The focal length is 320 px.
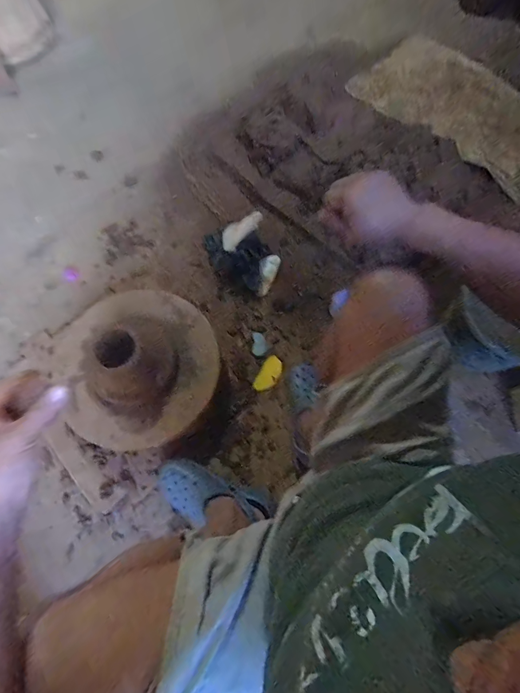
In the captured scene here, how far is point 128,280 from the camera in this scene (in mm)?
978

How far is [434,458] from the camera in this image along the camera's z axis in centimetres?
43.4

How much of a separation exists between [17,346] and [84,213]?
503 mm

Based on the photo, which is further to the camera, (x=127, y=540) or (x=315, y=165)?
(x=315, y=165)

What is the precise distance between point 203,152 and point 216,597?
1.258 m

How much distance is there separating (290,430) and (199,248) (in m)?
0.619

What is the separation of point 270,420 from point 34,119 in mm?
1362

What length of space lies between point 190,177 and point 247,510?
1.054 meters

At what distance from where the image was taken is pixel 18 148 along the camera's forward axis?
1122 mm

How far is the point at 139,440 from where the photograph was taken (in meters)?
0.741

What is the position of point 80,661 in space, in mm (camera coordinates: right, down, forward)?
(-171, 299, 305)

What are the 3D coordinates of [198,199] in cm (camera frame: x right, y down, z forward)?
(-20.5, -48.8, 105.7)

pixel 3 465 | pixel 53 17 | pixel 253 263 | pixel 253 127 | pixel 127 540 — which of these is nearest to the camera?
pixel 3 465

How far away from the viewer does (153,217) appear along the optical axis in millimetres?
1060

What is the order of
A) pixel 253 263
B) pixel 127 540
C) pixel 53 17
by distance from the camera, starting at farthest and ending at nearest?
pixel 53 17 → pixel 253 263 → pixel 127 540

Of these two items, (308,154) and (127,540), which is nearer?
(127,540)

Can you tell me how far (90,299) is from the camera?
0.950 meters

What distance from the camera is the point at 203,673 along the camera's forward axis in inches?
12.90

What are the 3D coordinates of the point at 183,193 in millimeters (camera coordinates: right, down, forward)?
(-260, -522, 1084)

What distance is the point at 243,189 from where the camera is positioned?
1087 millimetres

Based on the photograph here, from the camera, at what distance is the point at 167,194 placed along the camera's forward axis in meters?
1.093

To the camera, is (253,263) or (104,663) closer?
(104,663)

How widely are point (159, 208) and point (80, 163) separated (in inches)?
14.92
